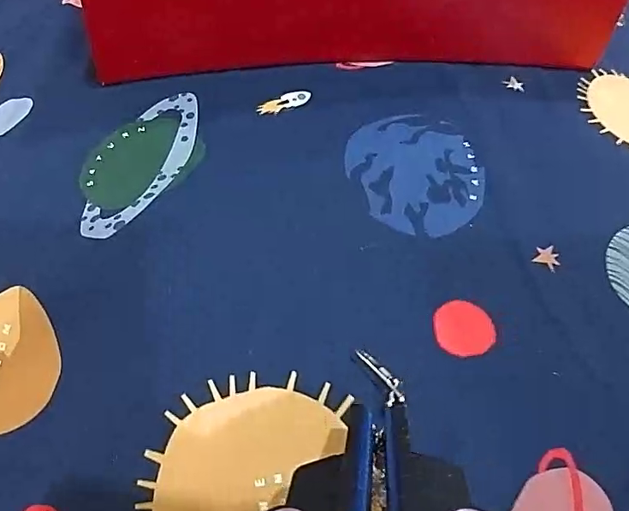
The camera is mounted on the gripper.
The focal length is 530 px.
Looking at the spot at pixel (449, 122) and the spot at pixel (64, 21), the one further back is the spot at pixel (64, 21).
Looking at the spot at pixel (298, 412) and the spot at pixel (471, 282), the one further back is the spot at pixel (471, 282).
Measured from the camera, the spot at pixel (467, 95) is 21.2 cm away.
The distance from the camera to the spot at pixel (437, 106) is 20.6 cm.
